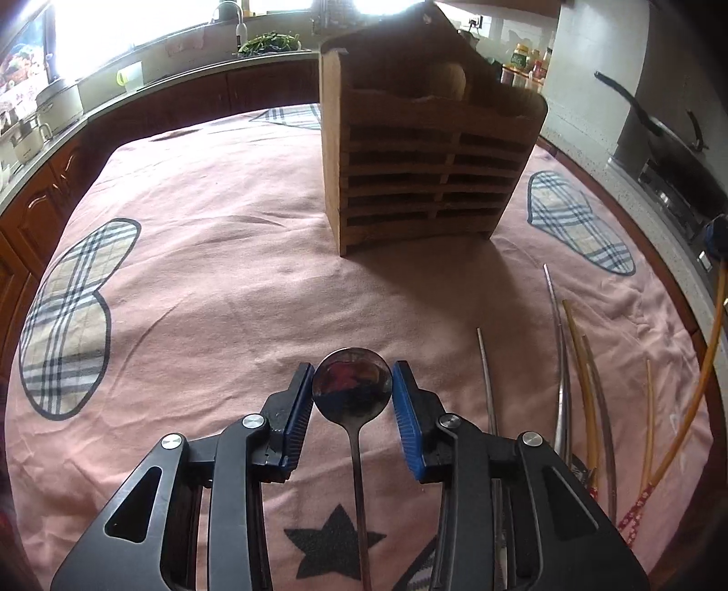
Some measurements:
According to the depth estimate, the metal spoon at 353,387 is eleven centimetres from the camera.
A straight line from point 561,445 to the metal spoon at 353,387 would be fourteen centimetres long.
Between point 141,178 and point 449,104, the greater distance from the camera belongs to point 141,178.
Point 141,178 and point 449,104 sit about thirty-six centimetres from each other.
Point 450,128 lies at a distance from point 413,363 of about fourteen centimetres.
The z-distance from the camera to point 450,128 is thirteen centimetres.
